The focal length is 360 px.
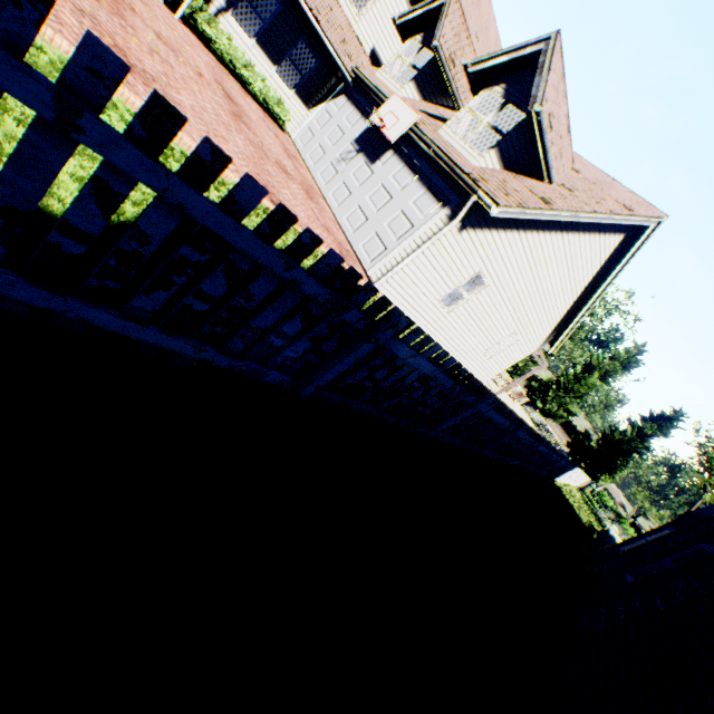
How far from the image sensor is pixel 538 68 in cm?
861

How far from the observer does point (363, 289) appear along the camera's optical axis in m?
2.39

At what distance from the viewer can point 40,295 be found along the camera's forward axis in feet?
5.29

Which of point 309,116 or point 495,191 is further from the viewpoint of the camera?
point 309,116

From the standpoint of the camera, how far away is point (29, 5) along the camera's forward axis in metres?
1.00

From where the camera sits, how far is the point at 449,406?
479cm

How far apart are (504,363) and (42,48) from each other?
16.8 meters

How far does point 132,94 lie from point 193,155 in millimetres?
4698

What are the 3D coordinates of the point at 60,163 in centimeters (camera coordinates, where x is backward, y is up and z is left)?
(-130, 71, 108)

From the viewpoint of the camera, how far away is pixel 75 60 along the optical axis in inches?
44.0

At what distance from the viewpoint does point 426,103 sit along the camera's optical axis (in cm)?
1250

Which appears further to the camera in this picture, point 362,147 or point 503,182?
point 362,147

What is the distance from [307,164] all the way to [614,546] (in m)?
17.7

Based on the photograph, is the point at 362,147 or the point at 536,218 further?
the point at 362,147

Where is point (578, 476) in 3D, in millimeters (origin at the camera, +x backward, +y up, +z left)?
(-23500, -7895, -14577)

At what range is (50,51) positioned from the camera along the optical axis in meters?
3.78

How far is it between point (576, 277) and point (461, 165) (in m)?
6.62

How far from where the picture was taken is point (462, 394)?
4.42 metres

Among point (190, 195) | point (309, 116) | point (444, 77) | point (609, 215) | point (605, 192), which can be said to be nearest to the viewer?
point (190, 195)

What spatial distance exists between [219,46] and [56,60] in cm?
1106

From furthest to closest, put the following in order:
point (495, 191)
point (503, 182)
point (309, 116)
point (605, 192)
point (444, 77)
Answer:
point (309, 116) > point (444, 77) > point (605, 192) > point (503, 182) > point (495, 191)

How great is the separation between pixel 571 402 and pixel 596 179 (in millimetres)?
33471

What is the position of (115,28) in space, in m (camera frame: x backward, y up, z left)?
(-5.81, 5.35, 3.93)
